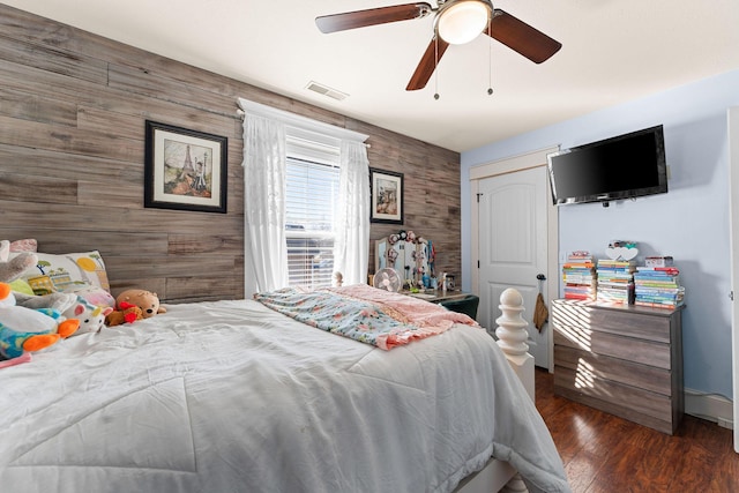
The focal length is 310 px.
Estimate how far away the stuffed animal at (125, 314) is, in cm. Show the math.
Endpoints: (105, 318), (142, 313)
Actual span ≈ 17.5 cm
Span in the image = √((142 − 105)² + (318 − 313)²) = 37 px
Depth = focal length × actual span ÷ span in the image = 310 × 17.5 ÷ 37 = 146.6 cm
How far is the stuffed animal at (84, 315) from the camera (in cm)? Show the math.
Endpoints: (64, 311), (105, 326)
Actual span ≈ 17.7 cm
Span in the image = √((105 − 64)² + (326 − 311)²) = 44 px
Depth = focal length × actual span ÷ span in the image = 310 × 17.7 ÷ 44 = 124.7 cm
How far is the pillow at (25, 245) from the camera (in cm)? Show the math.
Endpoints: (10, 245), (38, 245)
Actual span ≈ 13.7 cm
Span in the image = 38 − 10 = 28 px
Depth = focal length × actual span ÷ span in the image = 310 × 13.7 ÷ 28 = 151.7 cm
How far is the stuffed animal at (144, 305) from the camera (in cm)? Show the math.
Endpoints: (116, 307), (164, 307)
Actual span ≈ 25.3 cm
Span in the image = 164 − 116 = 48 px
Depth = focal length × actual span ÷ span in the image = 310 × 25.3 ÷ 48 = 163.4 cm
